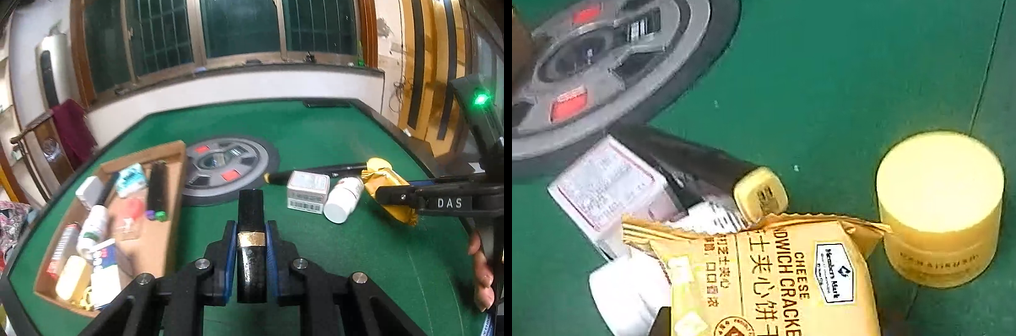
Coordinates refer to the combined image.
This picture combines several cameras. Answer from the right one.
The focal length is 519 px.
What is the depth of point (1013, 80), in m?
0.214
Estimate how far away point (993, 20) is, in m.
0.247
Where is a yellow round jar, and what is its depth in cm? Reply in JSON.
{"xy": [940, 209], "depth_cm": 14.2}
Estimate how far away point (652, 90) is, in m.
0.279
